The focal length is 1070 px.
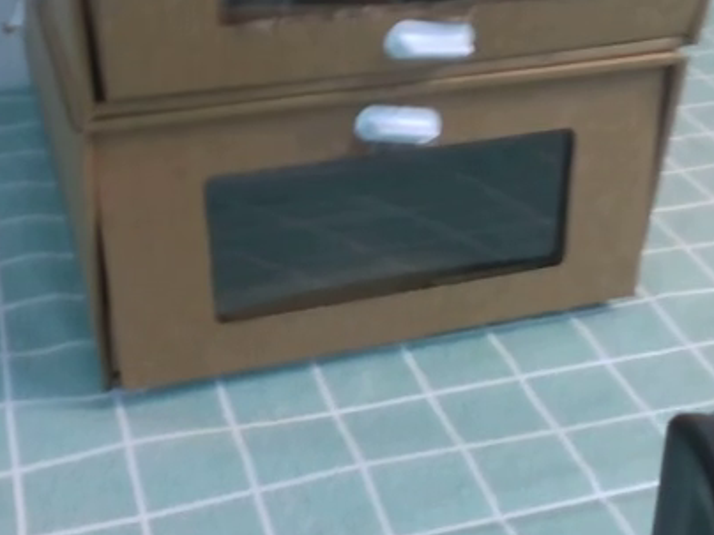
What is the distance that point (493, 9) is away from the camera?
0.44m

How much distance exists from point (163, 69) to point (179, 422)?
0.16 m

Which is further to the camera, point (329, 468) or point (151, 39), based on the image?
point (329, 468)

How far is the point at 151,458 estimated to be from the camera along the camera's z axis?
460 millimetres

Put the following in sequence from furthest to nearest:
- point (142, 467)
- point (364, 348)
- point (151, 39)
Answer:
point (364, 348)
point (142, 467)
point (151, 39)

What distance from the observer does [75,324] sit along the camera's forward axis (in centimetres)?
52.9

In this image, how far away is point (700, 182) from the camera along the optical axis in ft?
2.22

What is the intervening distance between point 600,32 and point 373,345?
17.9 centimetres

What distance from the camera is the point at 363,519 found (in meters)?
0.44

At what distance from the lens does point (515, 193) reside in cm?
50.6

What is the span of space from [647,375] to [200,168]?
0.794 feet

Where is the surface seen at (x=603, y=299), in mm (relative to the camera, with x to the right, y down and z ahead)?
(128, 17, 561)

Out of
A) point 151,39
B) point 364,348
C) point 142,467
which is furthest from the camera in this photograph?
point 364,348

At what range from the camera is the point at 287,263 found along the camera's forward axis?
48.1 cm

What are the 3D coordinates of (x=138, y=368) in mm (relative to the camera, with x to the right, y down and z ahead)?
(-98, 45, 478)

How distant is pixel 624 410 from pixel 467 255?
103mm

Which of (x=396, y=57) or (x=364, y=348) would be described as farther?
(x=364, y=348)

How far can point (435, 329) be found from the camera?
52.9cm

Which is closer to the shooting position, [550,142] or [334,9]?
[334,9]

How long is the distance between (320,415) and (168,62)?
6.96 inches

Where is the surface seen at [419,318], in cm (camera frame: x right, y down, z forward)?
(3.1, 2.5, 52.2)

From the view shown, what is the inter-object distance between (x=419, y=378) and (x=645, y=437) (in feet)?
0.35

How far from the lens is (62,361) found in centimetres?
50.7
